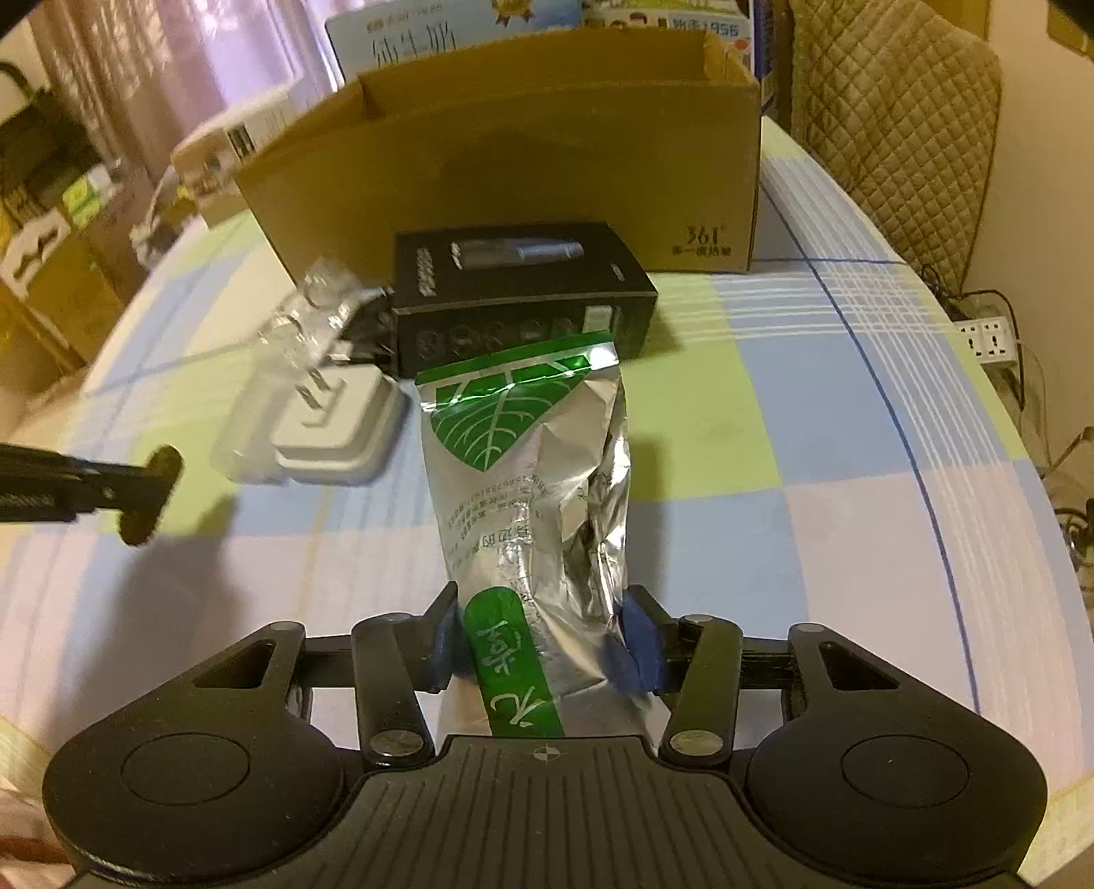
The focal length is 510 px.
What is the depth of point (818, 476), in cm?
21.1
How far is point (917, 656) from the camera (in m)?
0.16
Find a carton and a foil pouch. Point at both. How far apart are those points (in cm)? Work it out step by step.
Carton: pixel (632, 130), depth ≈ 22.3 cm
Foil pouch: pixel (526, 427), depth ≈ 14.3 cm
Difference across the image ≈ 17.5 cm
Depth difference = 22.3 - 14.3 = 8.0 cm
Straight-line distance = √(difference across the image² + depth difference²) = √(17.5² + 8.0²) = 19.2 cm
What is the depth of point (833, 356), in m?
0.25
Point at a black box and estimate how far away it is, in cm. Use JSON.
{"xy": [472, 291], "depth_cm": 22.0}
